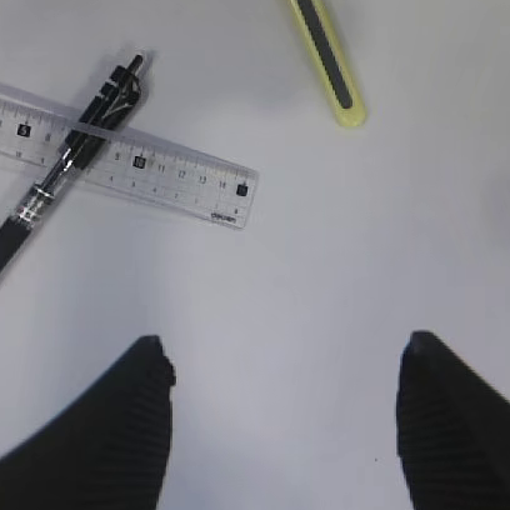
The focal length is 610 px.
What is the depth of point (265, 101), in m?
0.296
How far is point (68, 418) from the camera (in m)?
0.086
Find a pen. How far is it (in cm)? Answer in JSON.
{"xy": [116, 99], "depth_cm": 27.8}
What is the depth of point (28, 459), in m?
0.075
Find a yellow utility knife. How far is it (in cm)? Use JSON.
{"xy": [323, 43], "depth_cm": 29.1}
